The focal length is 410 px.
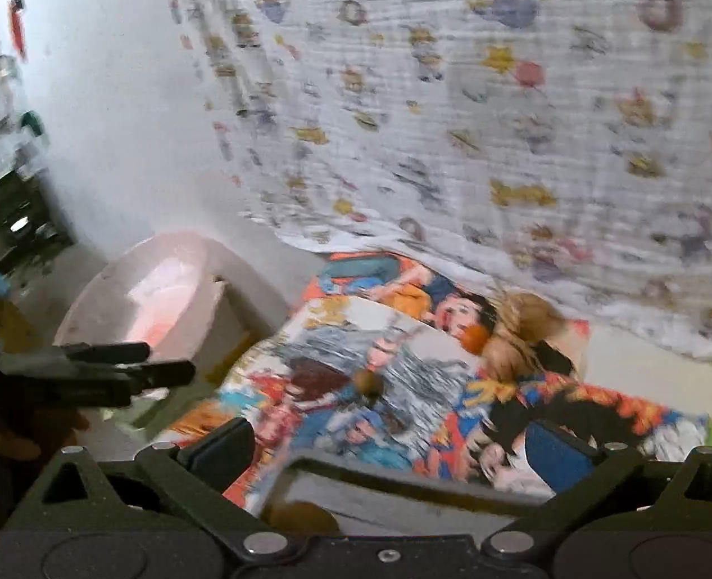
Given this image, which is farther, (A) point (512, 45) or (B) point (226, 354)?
(B) point (226, 354)

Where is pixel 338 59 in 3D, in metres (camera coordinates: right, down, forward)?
(-0.026, -0.278, 0.455)

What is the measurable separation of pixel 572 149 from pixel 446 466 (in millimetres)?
324

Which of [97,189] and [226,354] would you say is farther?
[97,189]

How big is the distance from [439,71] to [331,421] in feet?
1.237

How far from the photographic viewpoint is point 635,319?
40.4cm

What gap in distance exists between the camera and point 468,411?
0.404 metres

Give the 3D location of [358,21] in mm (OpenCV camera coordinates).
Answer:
(-4, -302, 404)

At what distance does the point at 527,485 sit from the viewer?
0.324 meters

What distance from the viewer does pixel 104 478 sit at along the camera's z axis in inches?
2.57

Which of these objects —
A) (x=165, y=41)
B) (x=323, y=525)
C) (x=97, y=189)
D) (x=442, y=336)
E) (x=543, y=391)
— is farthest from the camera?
(x=97, y=189)

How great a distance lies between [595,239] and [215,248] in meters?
0.969

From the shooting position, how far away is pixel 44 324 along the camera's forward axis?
2359mm

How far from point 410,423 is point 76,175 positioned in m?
2.183

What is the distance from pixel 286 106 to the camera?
1.847ft

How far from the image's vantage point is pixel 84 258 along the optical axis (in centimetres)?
288.2

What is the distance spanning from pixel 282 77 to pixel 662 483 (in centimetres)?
60.2

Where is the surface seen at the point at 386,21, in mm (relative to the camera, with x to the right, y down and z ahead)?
(26, -285, 381)

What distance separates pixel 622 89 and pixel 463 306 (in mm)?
320

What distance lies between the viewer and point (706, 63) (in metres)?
0.209

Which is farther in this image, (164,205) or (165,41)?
(164,205)

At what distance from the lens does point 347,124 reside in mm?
511

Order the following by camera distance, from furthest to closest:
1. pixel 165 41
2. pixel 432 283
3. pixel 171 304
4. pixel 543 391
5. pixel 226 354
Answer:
pixel 226 354
pixel 171 304
pixel 165 41
pixel 432 283
pixel 543 391
